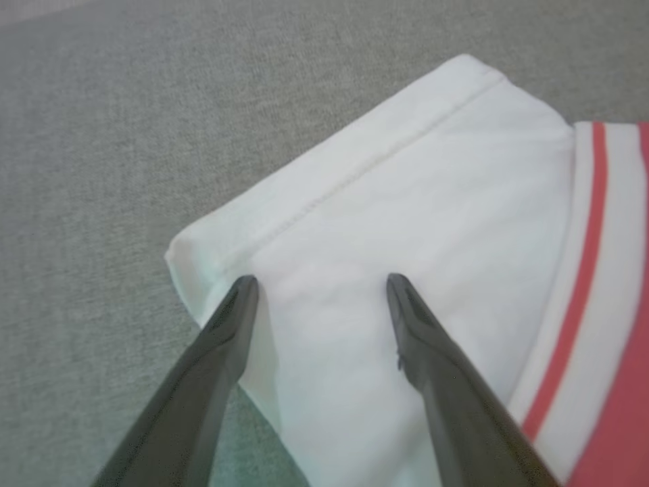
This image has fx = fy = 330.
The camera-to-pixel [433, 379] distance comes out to 2.8 inches.
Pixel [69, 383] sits 4.0 inches from the camera.
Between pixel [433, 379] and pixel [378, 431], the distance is 1.3 inches.
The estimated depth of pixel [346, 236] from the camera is 4.4 inches.
